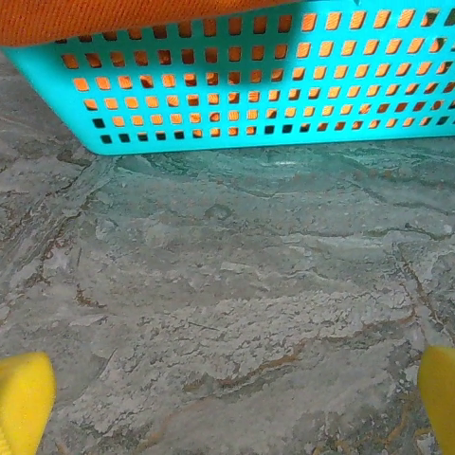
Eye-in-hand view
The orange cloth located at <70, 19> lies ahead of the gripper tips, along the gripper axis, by 61 mm.
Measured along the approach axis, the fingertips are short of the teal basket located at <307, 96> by 137 mm.
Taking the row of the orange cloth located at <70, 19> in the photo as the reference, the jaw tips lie below it.
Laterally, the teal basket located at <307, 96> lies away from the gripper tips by 39 mm right.
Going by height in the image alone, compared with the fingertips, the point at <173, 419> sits lower.
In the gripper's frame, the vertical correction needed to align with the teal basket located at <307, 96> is 52 mm up.
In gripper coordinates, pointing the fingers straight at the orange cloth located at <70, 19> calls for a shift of 51 mm left and 82 mm up.
